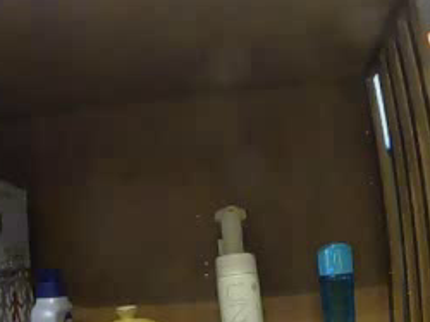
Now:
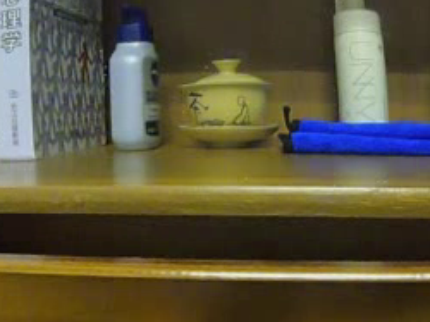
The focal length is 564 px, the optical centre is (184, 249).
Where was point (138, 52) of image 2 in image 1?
[53, 307]
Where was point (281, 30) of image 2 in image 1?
[178, 261]
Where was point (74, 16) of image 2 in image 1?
[2, 272]
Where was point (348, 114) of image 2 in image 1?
out of view
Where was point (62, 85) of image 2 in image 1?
out of view
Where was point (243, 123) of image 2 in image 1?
out of view
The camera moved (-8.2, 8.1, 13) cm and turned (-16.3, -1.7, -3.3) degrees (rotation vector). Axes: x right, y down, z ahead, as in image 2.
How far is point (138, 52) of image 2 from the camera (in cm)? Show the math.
In image 1: (53, 307)
Lens distortion: too large to triangulate
Depth by eye ≈ 44.1 cm
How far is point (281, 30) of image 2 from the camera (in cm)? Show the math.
In image 1: (178, 261)
Lens distortion: too large to triangulate
Depth by eye ≈ 53.5 cm
